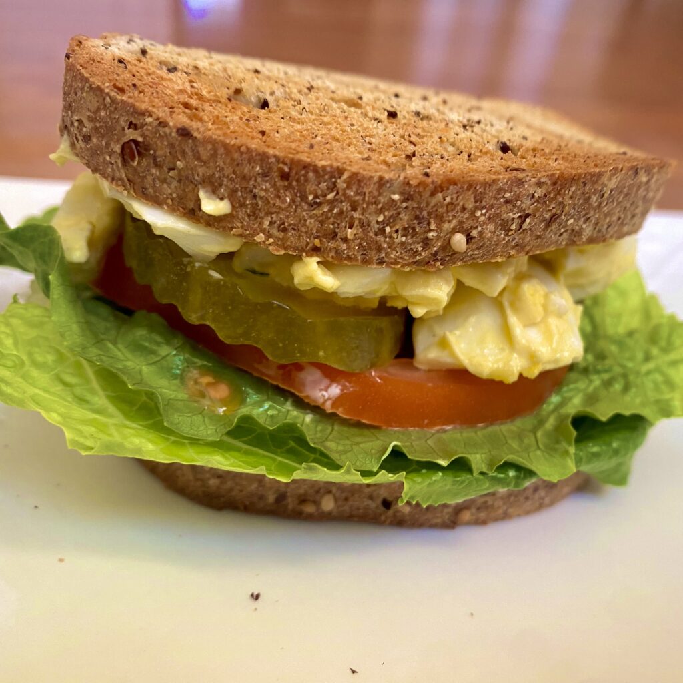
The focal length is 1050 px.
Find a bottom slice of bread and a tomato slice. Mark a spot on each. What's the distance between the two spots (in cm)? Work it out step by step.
Bottom slice of bread: pixel (351, 498), depth ≈ 19.0 cm
Tomato slice: pixel (353, 389), depth ≈ 18.5 cm
Offset across the image ≈ 2.0 cm
Depth offset = 19.0 - 18.5 = 0.5 cm
Total distance = √(offset across the image² + depth offset²) = √(2.0² + 0.5²) = 2.1 cm
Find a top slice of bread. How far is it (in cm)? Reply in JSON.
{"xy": [347, 157], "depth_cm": 16.7}
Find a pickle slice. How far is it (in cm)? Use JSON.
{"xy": [261, 308], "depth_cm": 17.9}
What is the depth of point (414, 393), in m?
0.187
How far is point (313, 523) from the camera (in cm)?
19.1
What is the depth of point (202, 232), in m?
0.172
